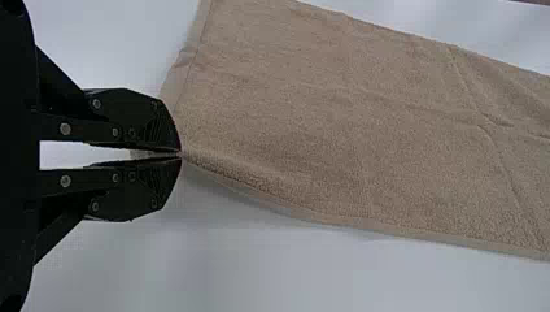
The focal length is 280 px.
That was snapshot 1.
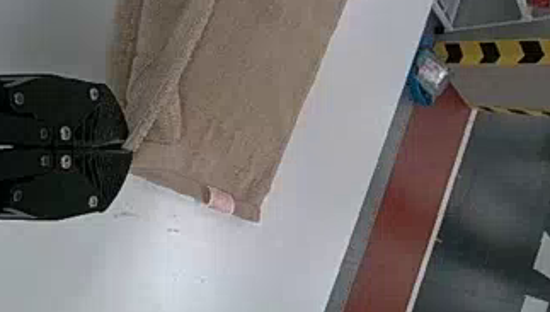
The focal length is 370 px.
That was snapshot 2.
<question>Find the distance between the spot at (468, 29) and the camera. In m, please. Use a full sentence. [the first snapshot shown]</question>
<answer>The range from the camera to the spot at (468, 29) is 0.563 m.</answer>
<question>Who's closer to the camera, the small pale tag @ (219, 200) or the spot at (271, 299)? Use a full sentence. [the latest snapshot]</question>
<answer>Looking at the small pale tag @ (219, 200) and the spot at (271, 299), the camera sits closer to the small pale tag @ (219, 200).</answer>
